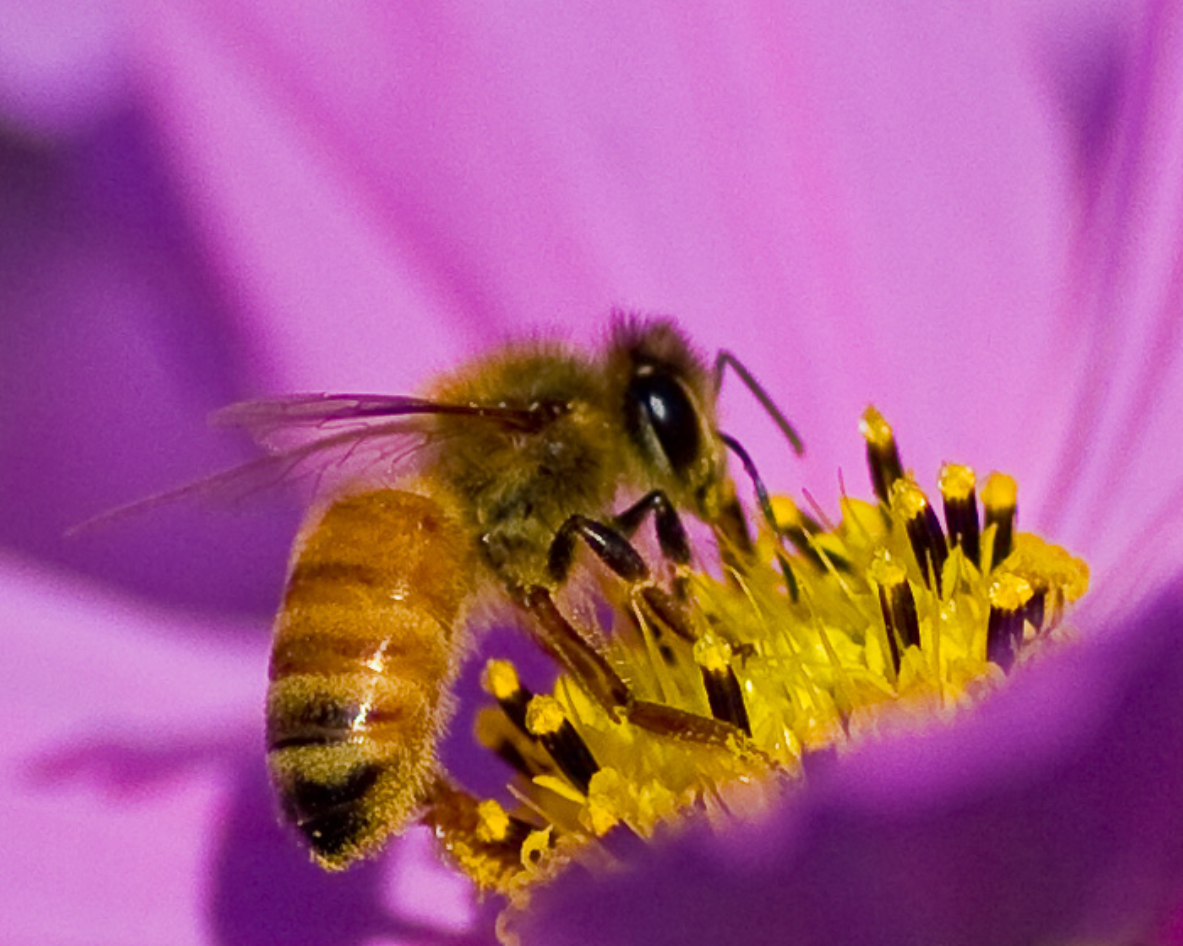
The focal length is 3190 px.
please estimate depth for point [592, 458]
Tell me briefly.
The camera's distance to point [592, 458] comes out to 0.057 m.
Quick one: depth of the bee? Use a full sentence.
In camera coordinates, the bee has a depth of 0.057 m.
In three-dimensional space, how far apart are the flower center located at [769, 671] and the bee located at [470, 546]? Use a full sentence.
The distance of the flower center located at [769, 671] from the bee located at [470, 546] is about 0.006 m.
Find the distance between the flower center and the camera. Use a full sentence.
The camera sees the flower center at a depth of 0.058 m.
Tell me the distance between the camera and point [901, 617]. Use a full sentence.
From the viewpoint of this photo, point [901, 617] is 0.059 m away.
What's the range from the camera to point [109, 384]? Tell me briefly.
Point [109, 384] is at a depth of 0.076 m.
In this image, is point [347, 198] over 0.09 m away from the camera? (Y/N)
N
